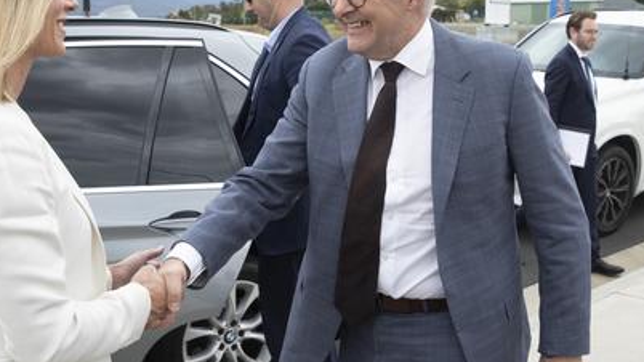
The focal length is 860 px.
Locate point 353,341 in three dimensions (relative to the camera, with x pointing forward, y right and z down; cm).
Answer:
(230, 8, 43)

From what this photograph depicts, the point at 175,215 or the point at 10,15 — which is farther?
the point at 175,215

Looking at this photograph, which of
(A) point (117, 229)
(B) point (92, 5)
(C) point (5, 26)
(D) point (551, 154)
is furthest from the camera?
(B) point (92, 5)

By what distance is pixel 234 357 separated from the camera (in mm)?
3916

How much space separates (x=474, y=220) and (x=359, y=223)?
28cm

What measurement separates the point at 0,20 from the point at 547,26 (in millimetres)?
7671

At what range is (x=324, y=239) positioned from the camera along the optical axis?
88.5 inches

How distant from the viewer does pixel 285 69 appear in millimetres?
3305

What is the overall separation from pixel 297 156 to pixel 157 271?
2.06 ft

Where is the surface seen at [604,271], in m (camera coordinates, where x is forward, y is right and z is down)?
(6.14, 2.02, 0.65)

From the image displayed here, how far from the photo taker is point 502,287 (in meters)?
2.17

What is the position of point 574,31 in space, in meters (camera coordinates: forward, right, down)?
(6.25, 1.83, -1.09)

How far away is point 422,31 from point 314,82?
0.33m

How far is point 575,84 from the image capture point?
5.99 meters

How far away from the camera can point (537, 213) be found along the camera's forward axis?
2159 mm

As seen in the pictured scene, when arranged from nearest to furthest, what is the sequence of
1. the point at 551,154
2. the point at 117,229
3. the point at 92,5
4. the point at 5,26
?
the point at 5,26, the point at 551,154, the point at 117,229, the point at 92,5

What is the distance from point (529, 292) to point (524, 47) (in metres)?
3.45

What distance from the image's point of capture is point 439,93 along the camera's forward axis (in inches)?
82.3

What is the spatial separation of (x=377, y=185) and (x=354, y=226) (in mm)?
119

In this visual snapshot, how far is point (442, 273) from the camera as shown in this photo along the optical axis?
2.08 meters

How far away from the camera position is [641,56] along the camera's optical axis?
755 cm

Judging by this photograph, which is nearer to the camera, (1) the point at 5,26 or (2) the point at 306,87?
(1) the point at 5,26

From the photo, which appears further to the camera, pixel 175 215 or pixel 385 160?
pixel 175 215
